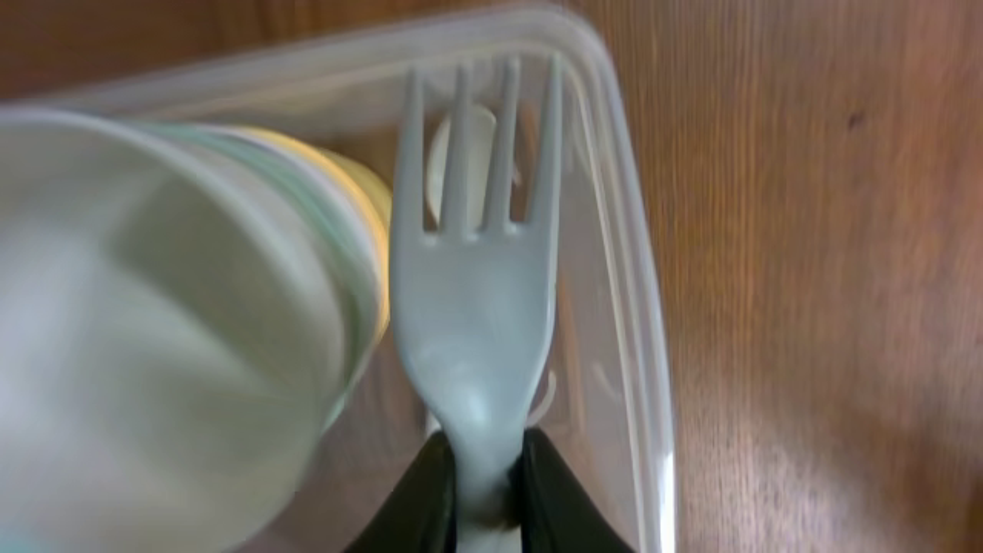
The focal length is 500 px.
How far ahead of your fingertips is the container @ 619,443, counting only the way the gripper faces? 11.6 cm in the pointing direction.
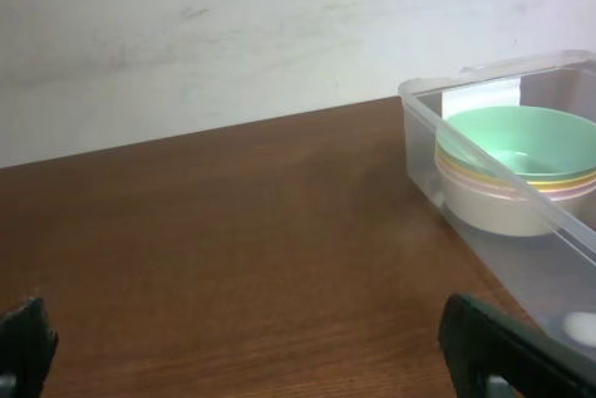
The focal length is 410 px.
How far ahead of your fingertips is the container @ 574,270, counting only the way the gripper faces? 9.4 cm in the pointing direction.
